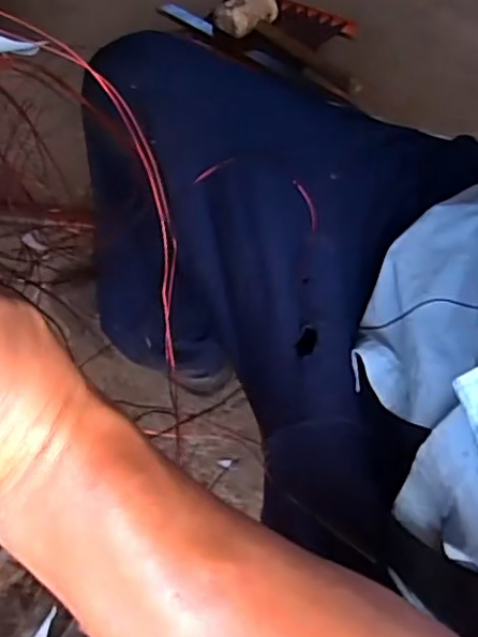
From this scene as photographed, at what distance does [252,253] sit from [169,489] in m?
0.208

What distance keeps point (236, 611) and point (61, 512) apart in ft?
0.224

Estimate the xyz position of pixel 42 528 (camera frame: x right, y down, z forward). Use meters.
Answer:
(-0.069, 0.068, 0.256)

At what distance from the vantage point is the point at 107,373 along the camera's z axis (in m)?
0.894

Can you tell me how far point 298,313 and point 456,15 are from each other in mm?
1169

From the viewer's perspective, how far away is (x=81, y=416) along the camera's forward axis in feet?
0.845

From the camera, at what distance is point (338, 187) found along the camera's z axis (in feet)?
1.533

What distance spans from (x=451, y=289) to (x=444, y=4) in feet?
3.797

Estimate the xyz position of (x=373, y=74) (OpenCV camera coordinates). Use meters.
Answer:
(0.275, -0.497, 1.211)

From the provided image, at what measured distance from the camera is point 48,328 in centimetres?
25.6

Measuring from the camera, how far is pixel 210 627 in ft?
0.802

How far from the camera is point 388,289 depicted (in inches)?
17.91

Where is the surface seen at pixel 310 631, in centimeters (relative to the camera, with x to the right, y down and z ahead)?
(2.4, 9.8, 25.0)

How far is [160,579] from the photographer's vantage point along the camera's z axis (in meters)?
0.247

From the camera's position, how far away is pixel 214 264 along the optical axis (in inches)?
17.28

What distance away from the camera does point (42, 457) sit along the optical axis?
0.253 meters
